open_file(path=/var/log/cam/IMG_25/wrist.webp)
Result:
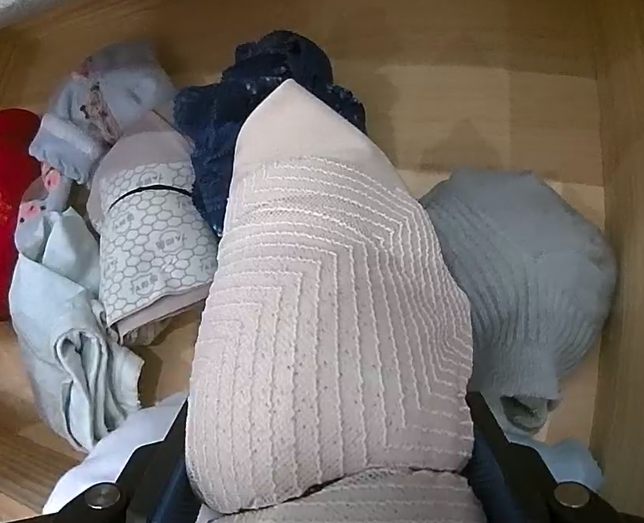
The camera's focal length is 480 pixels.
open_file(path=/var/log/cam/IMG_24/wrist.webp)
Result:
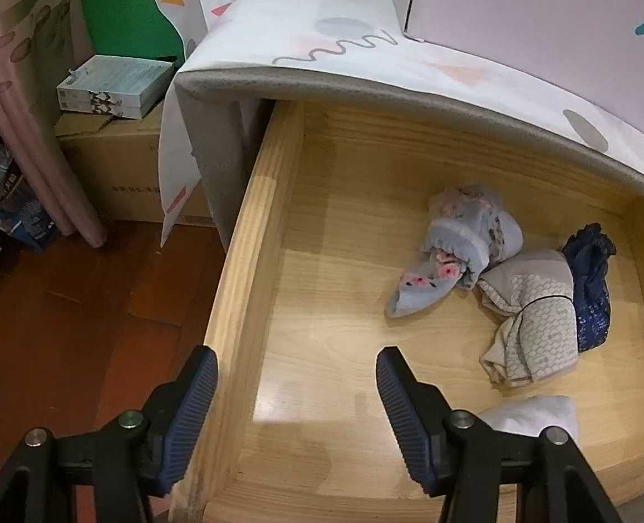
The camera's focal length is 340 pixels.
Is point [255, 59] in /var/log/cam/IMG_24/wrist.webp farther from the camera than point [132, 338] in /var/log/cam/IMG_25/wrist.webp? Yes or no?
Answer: no
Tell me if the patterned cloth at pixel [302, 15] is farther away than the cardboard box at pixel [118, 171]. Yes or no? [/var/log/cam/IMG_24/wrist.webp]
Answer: no
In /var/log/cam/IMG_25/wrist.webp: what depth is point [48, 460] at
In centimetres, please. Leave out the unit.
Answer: 20.0
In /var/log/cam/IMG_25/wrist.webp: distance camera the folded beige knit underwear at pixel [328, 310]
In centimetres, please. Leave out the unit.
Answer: 8.6
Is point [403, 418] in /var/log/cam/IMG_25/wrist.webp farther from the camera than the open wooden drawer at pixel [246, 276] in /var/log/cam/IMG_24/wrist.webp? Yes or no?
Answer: no
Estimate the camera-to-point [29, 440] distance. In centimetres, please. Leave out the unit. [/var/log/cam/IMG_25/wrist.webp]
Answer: 21.6
